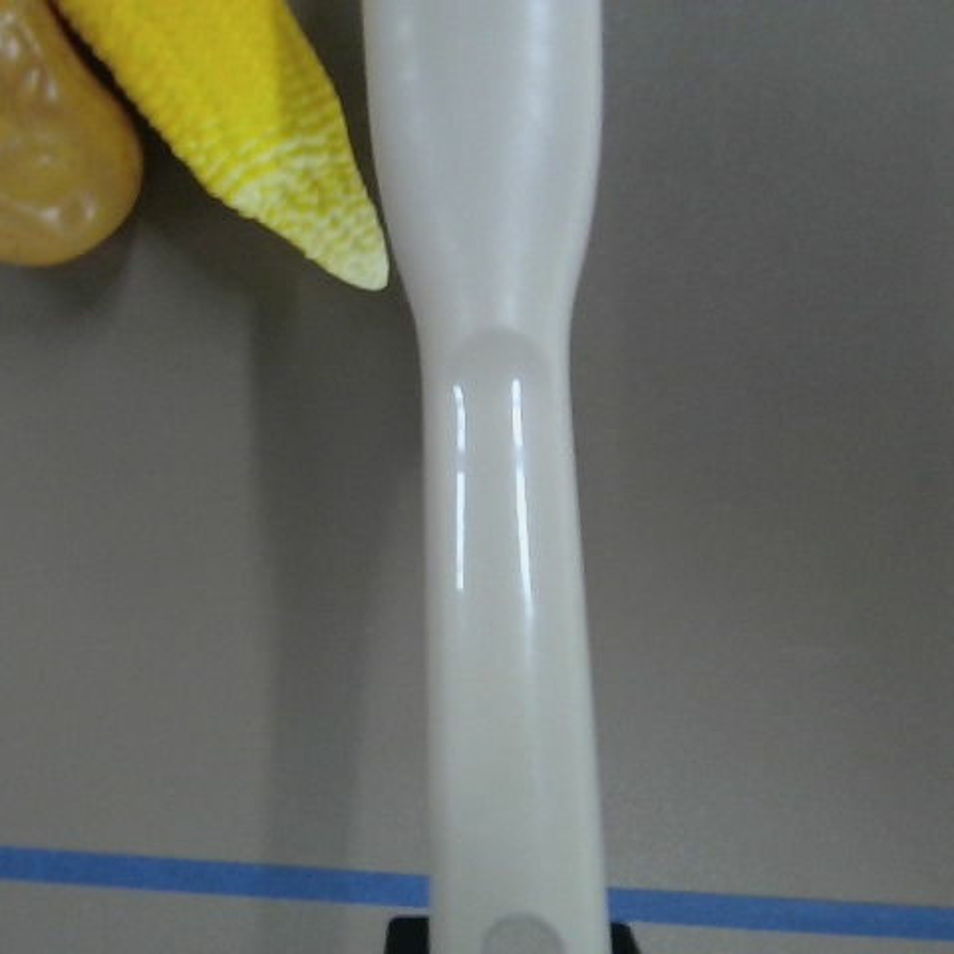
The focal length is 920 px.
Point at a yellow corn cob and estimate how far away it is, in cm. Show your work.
Pixel: (223, 74)
Edges: (192, 166), (321, 64)
Size in pixels = √((321 − 192)² + (166 − 64)²) = 164 px
Physical size ≈ 4.0 cm
Distance = focal length × physical size ÷ size in pixels = 920 × 4.0 ÷ 164 = 22.4 cm
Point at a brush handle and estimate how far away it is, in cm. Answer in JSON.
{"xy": [483, 88], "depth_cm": 15.6}
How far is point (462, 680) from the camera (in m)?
0.14
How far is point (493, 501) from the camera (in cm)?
14.3
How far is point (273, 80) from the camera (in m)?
0.21
